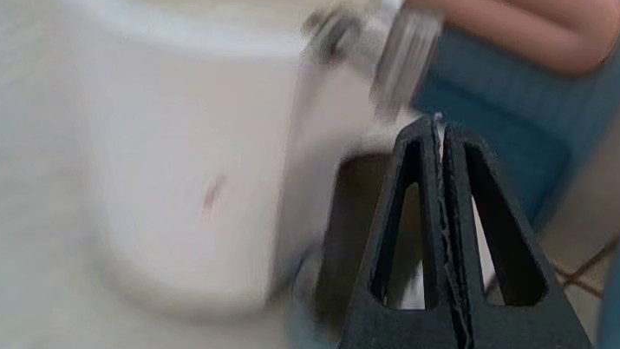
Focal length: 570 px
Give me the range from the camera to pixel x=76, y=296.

Its depth is about 18.8 in.

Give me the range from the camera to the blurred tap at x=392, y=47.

Its depth is about 11.8 in.

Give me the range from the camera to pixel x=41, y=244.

Its depth is about 20.2 in.

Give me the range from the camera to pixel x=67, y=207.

Its depth is about 21.5 in.

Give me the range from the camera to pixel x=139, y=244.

Its depth is about 17.7 in.

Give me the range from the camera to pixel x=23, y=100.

Its depth is about 25.5 in.

